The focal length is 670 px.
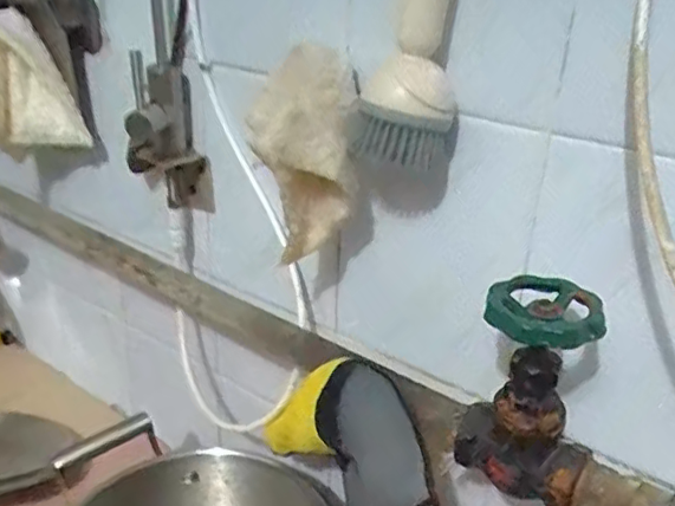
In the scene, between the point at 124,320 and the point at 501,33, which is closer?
the point at 501,33

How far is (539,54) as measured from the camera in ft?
1.23

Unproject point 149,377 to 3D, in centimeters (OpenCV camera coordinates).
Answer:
(-26.3, 17.4, 93.6)

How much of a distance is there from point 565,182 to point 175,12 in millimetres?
317

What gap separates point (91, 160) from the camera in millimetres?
655

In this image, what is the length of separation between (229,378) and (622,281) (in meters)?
0.41

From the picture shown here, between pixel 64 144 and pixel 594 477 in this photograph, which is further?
pixel 64 144

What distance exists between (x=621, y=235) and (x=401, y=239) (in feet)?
0.49

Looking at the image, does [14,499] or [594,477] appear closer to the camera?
[594,477]

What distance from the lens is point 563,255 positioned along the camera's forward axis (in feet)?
1.32

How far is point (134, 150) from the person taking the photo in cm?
56.2

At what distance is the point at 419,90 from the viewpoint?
0.40 meters

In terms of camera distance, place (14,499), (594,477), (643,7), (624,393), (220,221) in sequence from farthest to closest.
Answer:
1. (14,499)
2. (220,221)
3. (624,393)
4. (594,477)
5. (643,7)

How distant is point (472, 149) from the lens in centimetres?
41.6

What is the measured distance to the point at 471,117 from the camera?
40.6 centimetres

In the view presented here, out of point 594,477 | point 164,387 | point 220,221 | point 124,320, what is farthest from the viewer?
point 164,387

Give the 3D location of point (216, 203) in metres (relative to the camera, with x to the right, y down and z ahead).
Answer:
(-0.105, -0.043, 0.584)

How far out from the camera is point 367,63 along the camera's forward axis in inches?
18.21

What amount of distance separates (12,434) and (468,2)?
0.66 meters

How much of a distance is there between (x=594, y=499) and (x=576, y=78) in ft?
0.75

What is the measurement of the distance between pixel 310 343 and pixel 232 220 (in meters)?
0.17

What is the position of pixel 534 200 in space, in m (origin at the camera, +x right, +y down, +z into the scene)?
(0.120, -0.032, 0.406)

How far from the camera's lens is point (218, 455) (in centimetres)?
58.8
